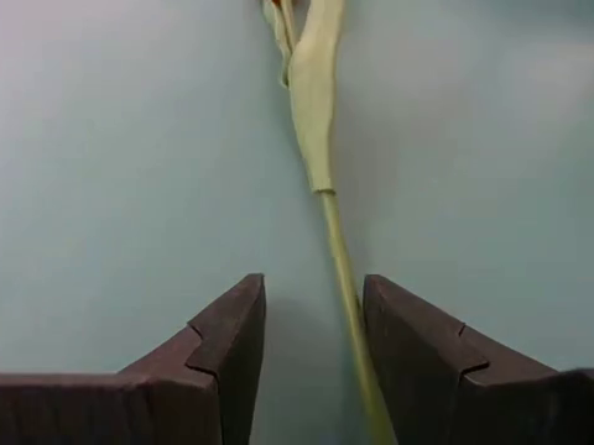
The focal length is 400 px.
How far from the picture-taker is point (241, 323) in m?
0.074

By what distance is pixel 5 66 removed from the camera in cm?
13.6

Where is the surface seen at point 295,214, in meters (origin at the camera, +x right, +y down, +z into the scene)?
(-0.001, -0.002, 0.121)

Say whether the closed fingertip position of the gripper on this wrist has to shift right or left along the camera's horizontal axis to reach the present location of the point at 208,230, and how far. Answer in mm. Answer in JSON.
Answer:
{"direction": "left", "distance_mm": 31}

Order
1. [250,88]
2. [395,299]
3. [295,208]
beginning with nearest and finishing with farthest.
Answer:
[395,299]
[295,208]
[250,88]

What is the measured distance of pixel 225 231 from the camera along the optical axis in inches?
4.47

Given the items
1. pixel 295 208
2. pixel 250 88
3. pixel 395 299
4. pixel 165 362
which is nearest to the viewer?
pixel 165 362

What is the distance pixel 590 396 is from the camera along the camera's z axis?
0.039m

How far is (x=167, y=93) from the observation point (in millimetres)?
142

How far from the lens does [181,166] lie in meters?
0.125

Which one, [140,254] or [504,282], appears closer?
[140,254]

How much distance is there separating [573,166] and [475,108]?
0.143 ft

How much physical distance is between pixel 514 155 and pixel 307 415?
4.95 inches

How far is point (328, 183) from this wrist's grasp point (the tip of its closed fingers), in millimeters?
35

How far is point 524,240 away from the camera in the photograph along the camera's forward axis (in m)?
0.136

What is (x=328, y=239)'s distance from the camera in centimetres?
11.9

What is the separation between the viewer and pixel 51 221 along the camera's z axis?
10.4cm

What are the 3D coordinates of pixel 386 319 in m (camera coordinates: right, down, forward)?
(0.019, 0.021, 0.087)

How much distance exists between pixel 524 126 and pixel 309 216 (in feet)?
0.351

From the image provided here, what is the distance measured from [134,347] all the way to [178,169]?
57 millimetres

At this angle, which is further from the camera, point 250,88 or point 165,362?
point 250,88

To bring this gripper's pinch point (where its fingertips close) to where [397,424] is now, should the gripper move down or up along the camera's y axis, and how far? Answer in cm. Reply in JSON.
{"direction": "down", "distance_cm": 2.3}

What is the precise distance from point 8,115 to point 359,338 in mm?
129

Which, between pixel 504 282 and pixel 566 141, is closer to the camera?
pixel 504 282

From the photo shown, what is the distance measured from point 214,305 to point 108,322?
0.028 metres

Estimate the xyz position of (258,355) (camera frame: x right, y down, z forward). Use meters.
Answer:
(-0.009, 0.030, 0.089)

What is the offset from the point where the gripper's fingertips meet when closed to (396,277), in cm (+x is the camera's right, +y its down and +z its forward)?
(2.3, -0.4, 0.9)
